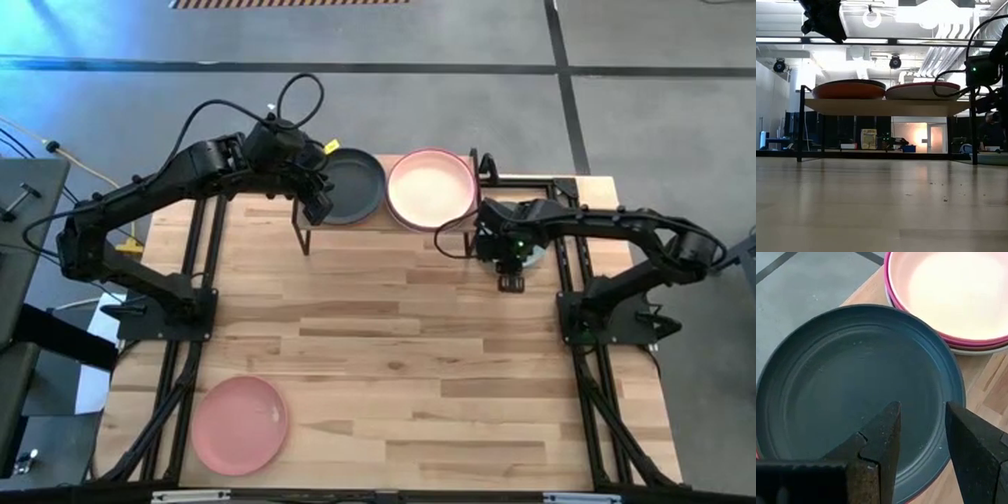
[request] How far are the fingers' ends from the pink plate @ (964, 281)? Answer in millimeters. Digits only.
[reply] 251
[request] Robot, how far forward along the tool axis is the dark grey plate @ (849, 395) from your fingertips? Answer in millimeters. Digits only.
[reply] 125
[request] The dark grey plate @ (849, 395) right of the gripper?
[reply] No
